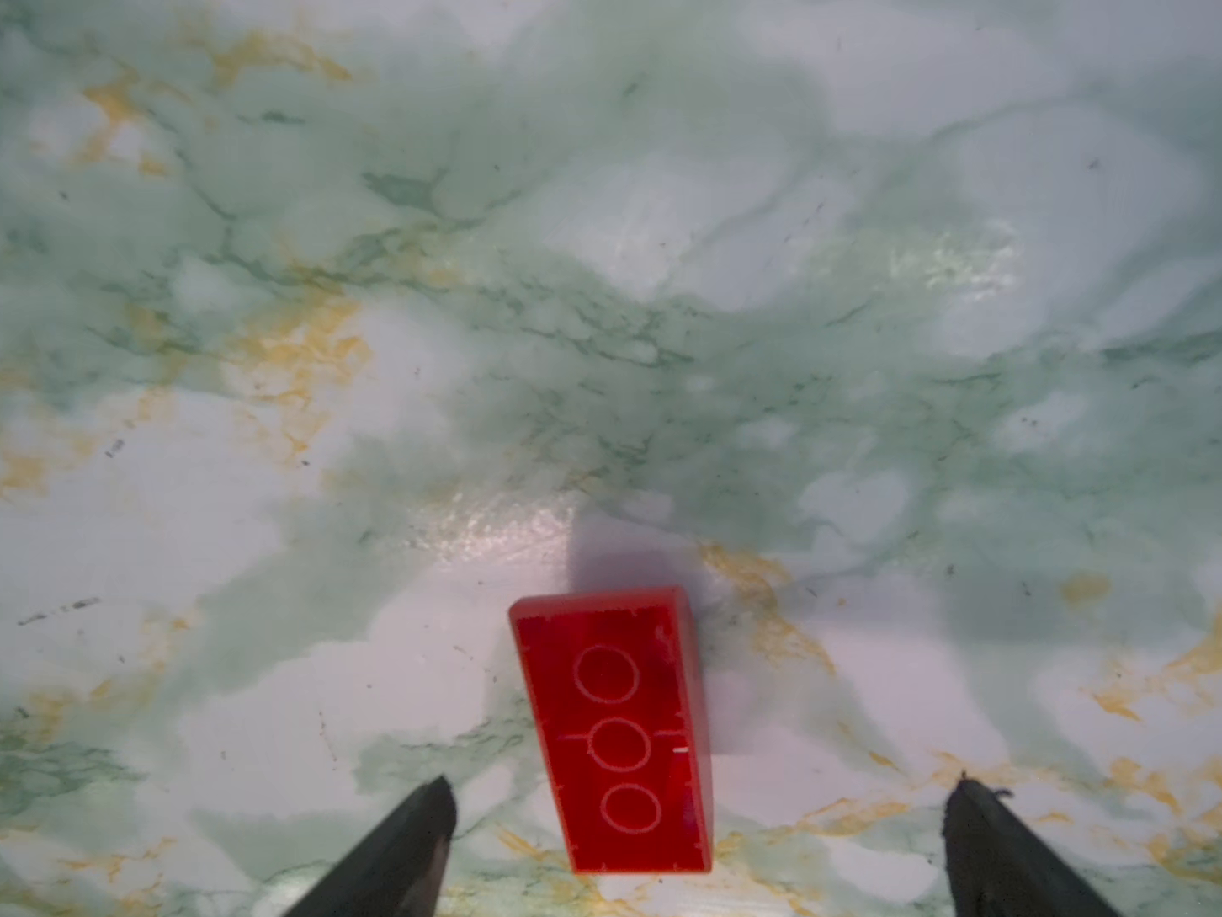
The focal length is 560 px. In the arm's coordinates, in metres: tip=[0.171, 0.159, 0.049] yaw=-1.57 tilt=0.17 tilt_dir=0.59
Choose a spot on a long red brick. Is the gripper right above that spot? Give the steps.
Long red brick: pixel (613, 731)
Where the gripper would land: (692, 730)
Error right in the image ≈ -0.016 m
Error up in the image ≈ -0.002 m
Image right, in the arm's axes = (cos(yaw), sin(yaw)) = (cos(-1.57), sin(-1.57)) = (0.001, -1.000)
Image up, in the arm's axes = (-sin(yaw), cos(yaw)) = (1.000, 0.001)
Move = error right * image right + error up * image up = -0.016 * (0.001, -1.000) + (-0.002) * (1.000, 0.001) = (-0.002, 0.016) m
Goal = tip + move = (0.171, 0.159) + (-0.002, 0.016) = (0.169, 0.175) m
Distance to move = sqrt((-0.002)^2 + 0.016^2) = 0.016 m
Lined up (within 0.02 m)? 0.016 < 0.02, so yes
